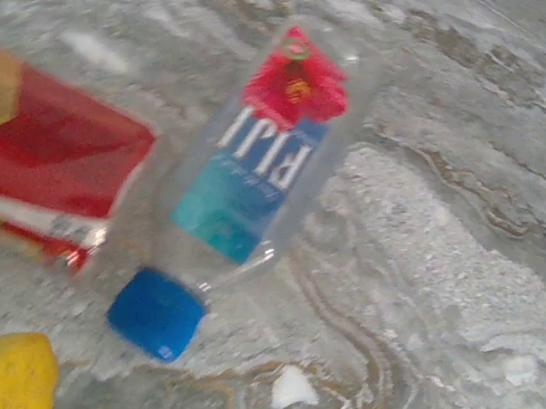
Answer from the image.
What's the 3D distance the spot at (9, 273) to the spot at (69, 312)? 2.7 centimeters or so.
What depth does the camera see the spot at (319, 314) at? Maybe 24.2 centimeters.
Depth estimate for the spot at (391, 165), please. 28.3 centimeters, roughly.
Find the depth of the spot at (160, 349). Close to 17.7 centimeters.
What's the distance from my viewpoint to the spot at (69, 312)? The camera is 20.6 centimeters from the spot at (69, 312).
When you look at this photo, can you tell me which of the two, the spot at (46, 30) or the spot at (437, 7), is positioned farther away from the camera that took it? the spot at (437, 7)
